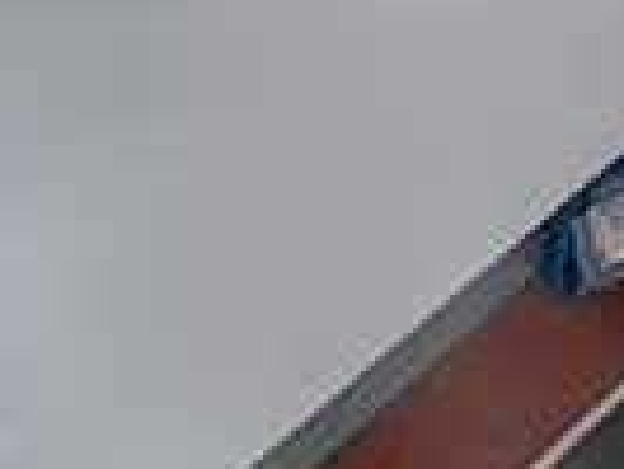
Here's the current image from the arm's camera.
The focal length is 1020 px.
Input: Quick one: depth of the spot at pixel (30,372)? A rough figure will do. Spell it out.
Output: Sixteen inches
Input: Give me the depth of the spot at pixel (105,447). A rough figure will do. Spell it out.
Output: Eighteen inches
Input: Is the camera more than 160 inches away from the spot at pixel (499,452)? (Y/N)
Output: N
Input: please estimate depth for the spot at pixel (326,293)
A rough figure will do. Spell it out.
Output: Nineteen inches
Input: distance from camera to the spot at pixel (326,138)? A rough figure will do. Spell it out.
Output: Sixteen inches
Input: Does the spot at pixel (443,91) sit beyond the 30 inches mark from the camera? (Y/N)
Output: N
